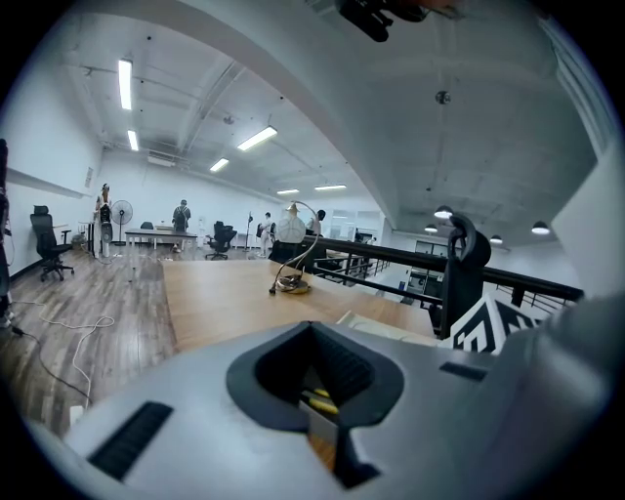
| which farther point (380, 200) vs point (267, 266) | Point (380, 200) |
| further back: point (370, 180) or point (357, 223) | Point (357, 223) |
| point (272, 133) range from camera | 2.22 meters |
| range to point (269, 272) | 0.87 meters |
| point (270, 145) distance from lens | 3.54 meters |
